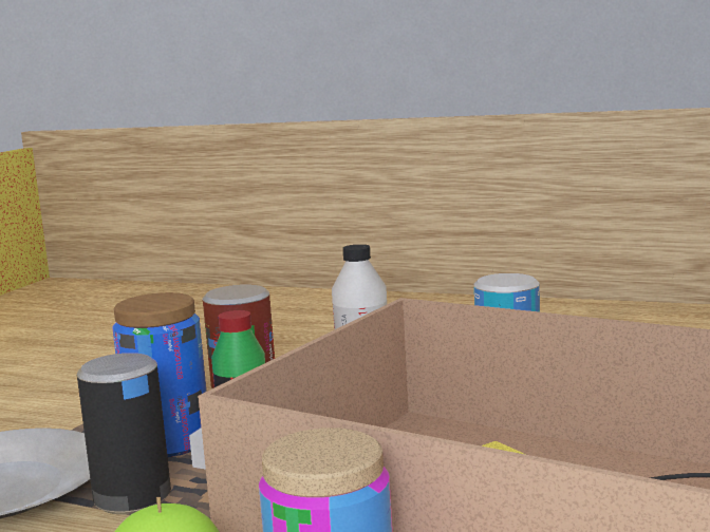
Query: When you look at this photo, can you tell me which of the two, the can seen at x=124, y=432 or the point at x=134, y=528, is positioned farther away from the camera that took it? Answer in JSON.
Result: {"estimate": "can seen at x=124, y=432"}
Query: Can you tell me which is farther away, the jar seen at x=174, y=353 or the point at x=615, y=219? Answer in JSON.
Result: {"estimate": "point at x=615, y=219"}
Query: If you stretched a string from the point at x=134, y=528 straight to the jar seen at x=174, y=353, how long would it be? Report lengths in meters. Answer in JSON.
Result: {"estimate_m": 0.280}
